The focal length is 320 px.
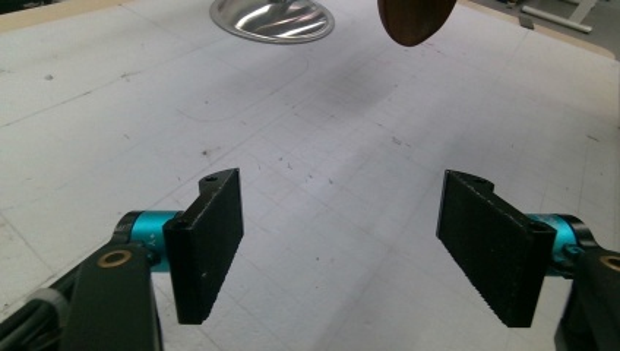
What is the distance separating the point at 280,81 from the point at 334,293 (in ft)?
0.644

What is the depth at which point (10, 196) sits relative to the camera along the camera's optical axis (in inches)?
7.04

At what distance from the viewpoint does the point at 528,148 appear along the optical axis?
0.890ft

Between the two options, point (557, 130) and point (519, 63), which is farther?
point (519, 63)

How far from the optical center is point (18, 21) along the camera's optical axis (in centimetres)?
30.1

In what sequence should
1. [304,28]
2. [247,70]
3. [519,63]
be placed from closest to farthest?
1. [247,70]
2. [304,28]
3. [519,63]

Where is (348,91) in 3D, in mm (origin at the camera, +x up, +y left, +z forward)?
(77, -36, 293)

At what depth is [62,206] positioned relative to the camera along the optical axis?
0.586 feet

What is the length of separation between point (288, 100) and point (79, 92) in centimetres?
16.3

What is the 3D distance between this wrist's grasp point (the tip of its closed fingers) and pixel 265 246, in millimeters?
81

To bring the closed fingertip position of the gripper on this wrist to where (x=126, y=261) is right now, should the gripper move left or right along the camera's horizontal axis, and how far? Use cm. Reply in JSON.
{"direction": "left", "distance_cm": 4.7}

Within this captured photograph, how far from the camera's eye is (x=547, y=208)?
0.227 meters

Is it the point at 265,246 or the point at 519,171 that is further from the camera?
the point at 519,171

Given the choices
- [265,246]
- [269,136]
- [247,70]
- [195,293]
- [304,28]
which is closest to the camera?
[195,293]

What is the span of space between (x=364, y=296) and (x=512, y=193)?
146 millimetres

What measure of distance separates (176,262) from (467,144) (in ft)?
0.841

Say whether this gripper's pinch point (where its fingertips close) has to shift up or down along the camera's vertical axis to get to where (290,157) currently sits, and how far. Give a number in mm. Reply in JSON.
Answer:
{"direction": "up", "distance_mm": 20}

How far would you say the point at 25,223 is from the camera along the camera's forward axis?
0.169 meters

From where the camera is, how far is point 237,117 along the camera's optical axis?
248 millimetres

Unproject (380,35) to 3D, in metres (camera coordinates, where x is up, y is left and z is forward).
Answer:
(0.168, -0.085, 0.381)

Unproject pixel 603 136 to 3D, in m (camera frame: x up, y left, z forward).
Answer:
(0.037, -0.277, 0.298)

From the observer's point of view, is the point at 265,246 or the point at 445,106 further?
the point at 445,106

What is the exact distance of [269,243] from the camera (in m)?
0.180

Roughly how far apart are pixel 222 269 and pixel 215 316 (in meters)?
0.080

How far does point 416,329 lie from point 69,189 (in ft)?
0.688

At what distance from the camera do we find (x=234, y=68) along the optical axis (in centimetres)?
29.4

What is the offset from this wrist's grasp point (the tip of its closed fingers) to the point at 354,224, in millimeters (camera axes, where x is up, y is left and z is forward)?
(-23, -18, 82)
